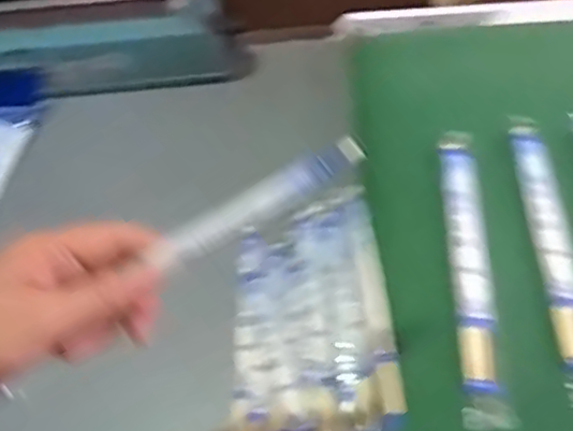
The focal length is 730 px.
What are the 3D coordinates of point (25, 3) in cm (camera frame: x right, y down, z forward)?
(-25.5, -20.8, 74.2)

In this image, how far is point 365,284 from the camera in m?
0.47

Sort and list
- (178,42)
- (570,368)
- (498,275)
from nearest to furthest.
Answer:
(570,368)
(498,275)
(178,42)

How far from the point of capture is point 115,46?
0.75m

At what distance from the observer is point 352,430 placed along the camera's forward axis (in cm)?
47.8

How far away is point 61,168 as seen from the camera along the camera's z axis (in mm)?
798

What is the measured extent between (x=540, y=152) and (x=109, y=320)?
12.39 inches

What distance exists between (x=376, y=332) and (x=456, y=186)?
124 mm

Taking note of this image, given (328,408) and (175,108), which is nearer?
(328,408)

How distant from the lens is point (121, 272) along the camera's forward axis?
1.260 ft

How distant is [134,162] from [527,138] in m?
0.43

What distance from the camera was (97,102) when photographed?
0.79 metres

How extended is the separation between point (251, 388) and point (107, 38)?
0.40 meters

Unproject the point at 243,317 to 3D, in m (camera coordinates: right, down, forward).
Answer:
(-0.032, 0.077, 0.565)

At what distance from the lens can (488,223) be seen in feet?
1.58

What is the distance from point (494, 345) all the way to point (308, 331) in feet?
0.48

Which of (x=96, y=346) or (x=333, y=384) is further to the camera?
(x=333, y=384)

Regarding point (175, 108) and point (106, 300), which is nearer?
point (106, 300)

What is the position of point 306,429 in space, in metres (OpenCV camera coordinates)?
(0.014, 0.142, 0.493)

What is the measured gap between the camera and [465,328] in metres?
0.44

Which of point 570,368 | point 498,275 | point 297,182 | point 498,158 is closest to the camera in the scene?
point 297,182

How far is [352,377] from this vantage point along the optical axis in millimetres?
502

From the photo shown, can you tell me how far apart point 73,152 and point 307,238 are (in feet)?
1.10
